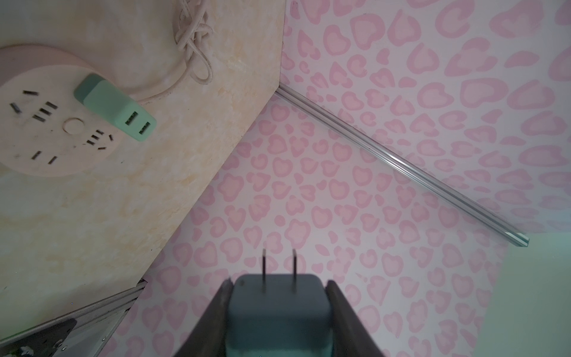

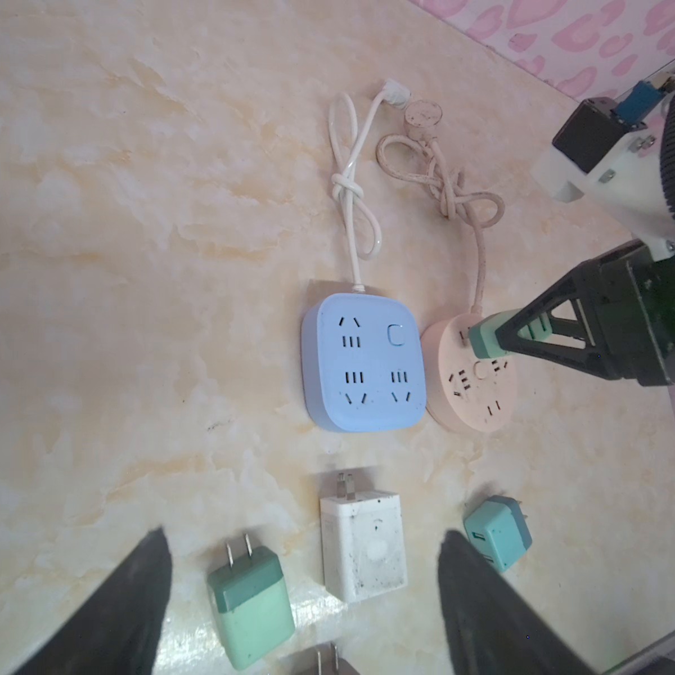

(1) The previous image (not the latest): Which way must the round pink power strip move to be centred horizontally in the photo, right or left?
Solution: right
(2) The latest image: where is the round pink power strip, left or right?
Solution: right
